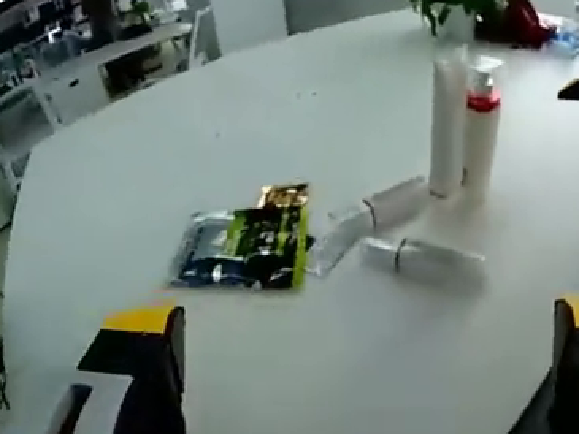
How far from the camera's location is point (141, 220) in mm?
460

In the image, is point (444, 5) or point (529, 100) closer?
point (529, 100)

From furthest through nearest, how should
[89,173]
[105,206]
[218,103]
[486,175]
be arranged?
[218,103] > [89,173] > [105,206] > [486,175]

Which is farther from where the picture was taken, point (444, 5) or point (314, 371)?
point (444, 5)

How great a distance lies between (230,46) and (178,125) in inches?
93.11

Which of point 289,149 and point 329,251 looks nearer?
point 329,251

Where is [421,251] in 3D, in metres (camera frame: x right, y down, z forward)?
(0.121, 0.035, 0.296)

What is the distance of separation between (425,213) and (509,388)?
0.223 meters

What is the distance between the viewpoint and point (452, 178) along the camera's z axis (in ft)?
1.039

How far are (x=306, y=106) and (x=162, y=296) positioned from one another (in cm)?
45.6

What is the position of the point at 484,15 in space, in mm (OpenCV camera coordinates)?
(635, -665, 829)

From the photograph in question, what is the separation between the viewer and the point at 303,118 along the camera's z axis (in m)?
0.607

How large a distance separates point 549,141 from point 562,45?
603 mm

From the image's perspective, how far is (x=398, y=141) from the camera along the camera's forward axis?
1.598 ft

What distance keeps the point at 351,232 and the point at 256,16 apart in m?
2.914

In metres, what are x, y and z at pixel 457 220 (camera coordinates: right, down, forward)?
(0.186, 0.009, 0.343)

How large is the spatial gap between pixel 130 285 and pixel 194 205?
0.152 metres

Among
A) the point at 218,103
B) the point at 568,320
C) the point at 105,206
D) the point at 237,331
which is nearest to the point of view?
the point at 568,320

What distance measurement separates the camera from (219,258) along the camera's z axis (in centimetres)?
37.5

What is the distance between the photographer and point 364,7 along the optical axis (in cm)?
264.0

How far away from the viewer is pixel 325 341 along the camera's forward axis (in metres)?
0.280

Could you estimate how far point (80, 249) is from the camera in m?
0.436

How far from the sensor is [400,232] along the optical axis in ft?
1.160
